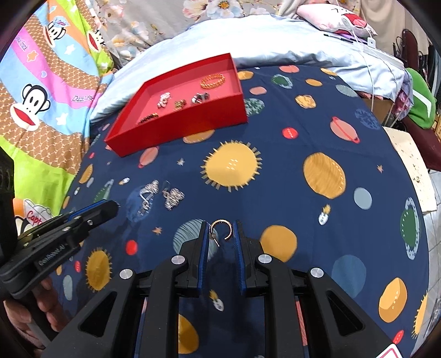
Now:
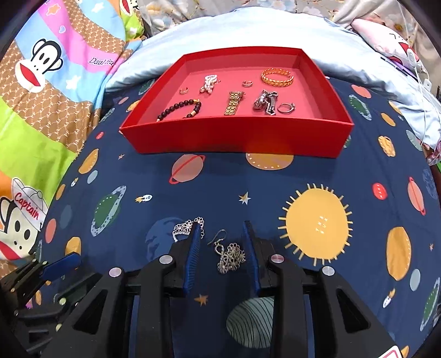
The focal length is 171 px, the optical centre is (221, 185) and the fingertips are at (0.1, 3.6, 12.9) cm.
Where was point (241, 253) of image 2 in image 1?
[179, 193]
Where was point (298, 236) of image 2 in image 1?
[215, 175]
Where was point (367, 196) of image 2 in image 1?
[276, 139]
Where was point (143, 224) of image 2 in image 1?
[124, 196]
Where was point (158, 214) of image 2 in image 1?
[132, 187]
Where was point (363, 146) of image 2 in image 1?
[276, 107]
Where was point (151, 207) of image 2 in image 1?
[128, 185]
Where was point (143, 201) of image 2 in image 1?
[124, 183]
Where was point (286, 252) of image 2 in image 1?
[207, 186]
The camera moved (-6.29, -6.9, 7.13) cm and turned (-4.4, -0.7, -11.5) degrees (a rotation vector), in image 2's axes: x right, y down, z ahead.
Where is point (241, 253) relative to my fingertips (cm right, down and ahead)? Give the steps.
Same point in image 1: (179, 193)
Lens distortion: small
Without the rotation = (179, 193) rotated by (4.4, 0.7, 11.5) degrees = (182, 172)
Parallax in y = 172 - 253 = -81 px
Pixels from centre = 172 - 185 = -13 px
Depth = (focal length * move down - pixels from centre * move ahead) / parallax = (171 * (-6.9) - (-13) * 7.13) / (-81) = (-1179.9 - (-92.69)) / (-81) = -1087.21 / (-81) = 13.4 cm
Right of the camera: about 1.7 cm
Down from the camera: about 5.7 cm
Offset = (right, down, depth) - fingertips = (1.7, 5.7, 13.4) - (0.1, 3.6, 12.9) = (1.6, 2.1, 0.5) cm
Would the fingertips close on that exact spot? no
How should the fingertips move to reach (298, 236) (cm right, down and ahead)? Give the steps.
Same point in image 1: (215, 175)
Lens distortion: too large to triangulate
Estimated depth: about 12.4 cm
Right of the camera: about 6.3 cm
Down from the camera: about 4.1 cm
Offset = (right, down, depth) - fingertips = (6.3, 4.1, 12.4) - (0.1, 3.6, 12.9) = (6.2, 0.5, -0.5) cm
Would the fingertips close on that exact spot? no
